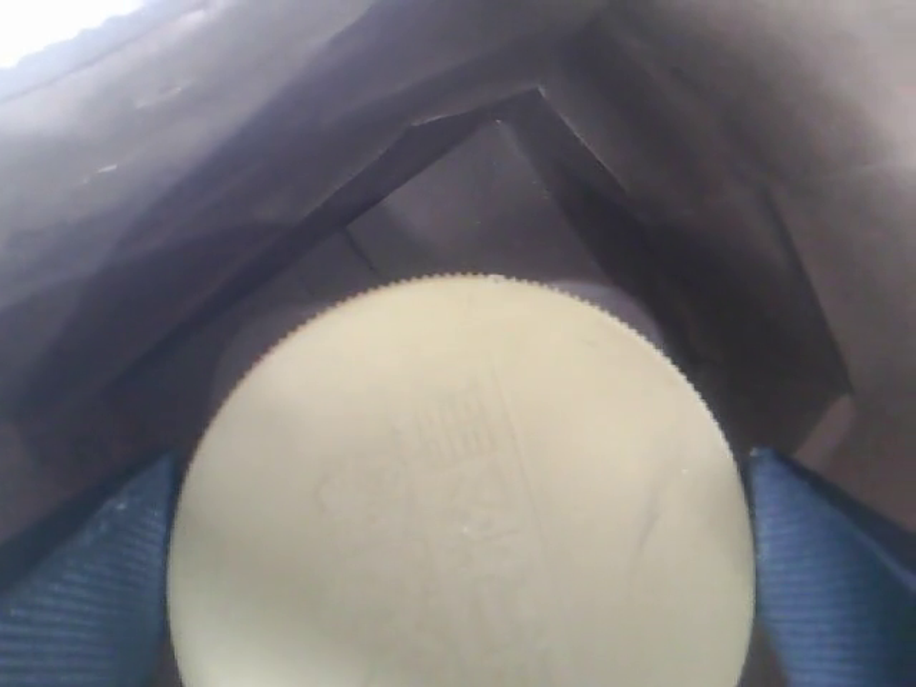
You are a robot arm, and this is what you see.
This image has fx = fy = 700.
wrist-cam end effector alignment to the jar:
Left by 0.1 cm / up by 1.9 cm.
